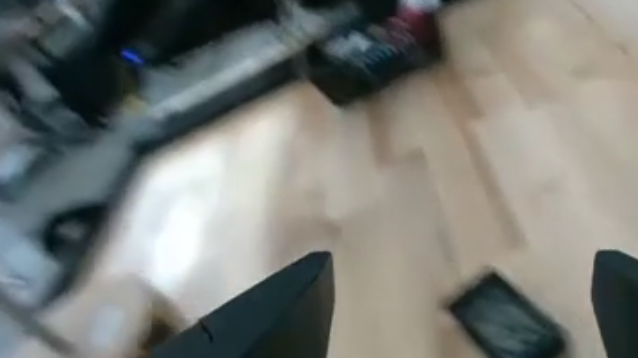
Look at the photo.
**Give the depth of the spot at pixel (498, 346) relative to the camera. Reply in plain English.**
The spot at pixel (498, 346) appears at a camera distance of 26.6 centimetres.

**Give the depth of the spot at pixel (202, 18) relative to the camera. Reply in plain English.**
The spot at pixel (202, 18) appears at a camera distance of 31.6 centimetres.

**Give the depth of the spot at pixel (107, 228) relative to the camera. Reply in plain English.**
The spot at pixel (107, 228) appears at a camera distance of 67.1 centimetres.

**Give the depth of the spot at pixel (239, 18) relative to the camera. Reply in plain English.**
The spot at pixel (239, 18) appears at a camera distance of 33.0 centimetres.

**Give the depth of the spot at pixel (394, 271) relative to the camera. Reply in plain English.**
The spot at pixel (394, 271) appears at a camera distance of 36.3 centimetres.

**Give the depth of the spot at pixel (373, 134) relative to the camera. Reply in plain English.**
The spot at pixel (373, 134) appears at a camera distance of 52.3 centimetres.

